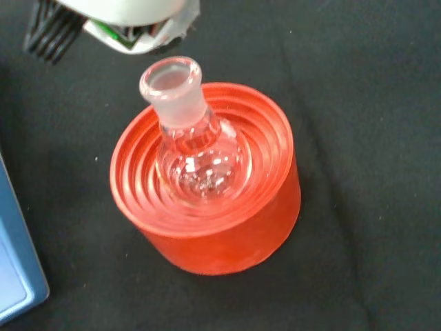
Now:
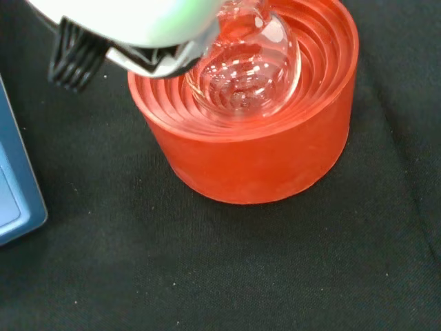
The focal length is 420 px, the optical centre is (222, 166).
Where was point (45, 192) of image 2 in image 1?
[46, 267]
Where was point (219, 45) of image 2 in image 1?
[180, 155]
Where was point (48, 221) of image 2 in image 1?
[50, 295]
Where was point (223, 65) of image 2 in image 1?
[186, 166]
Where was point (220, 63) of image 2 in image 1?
[183, 166]
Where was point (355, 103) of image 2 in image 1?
[306, 179]
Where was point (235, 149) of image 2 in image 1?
[197, 241]
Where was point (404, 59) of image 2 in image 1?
[347, 138]
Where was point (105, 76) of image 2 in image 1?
[96, 159]
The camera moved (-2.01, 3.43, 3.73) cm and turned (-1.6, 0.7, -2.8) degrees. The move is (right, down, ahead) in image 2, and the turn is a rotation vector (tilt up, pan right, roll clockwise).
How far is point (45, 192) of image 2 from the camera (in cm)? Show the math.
In image 1: (46, 267)
Lens distortion: small
With the camera's turn undone = (46, 267) rotated by (1.6, -0.7, 2.8) degrees = (37, 246)
Shift in y = 246 - 192 = 54 px
Pixels from centre = 246 - 166 = 80 px
Depth = (focal length · move down - pixels from centre · move ahead) / shift = (420 · 3.43 - 80 · 3.73) / 54 = (1440.6 - 298.4) / 54 = 1142.2 / 54 = 21.2 cm
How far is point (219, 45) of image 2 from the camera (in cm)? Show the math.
In image 1: (180, 155)
Lens distortion: small
With the camera's turn undone = (180, 155) rotated by (1.6, -0.7, 2.8) degrees = (176, 141)
Shift in y = 141 - 45 = 96 px
Pixels from centre = 141 - 166 = -25 px
Depth = (focal length · move down - pixels from centre · move ahead) / shift = (420 · 3.43 - (-25) · 3.73) / 96 = (1440.6 - (-93.25)) / 96 = 1533.85 / 96 = 16.0 cm
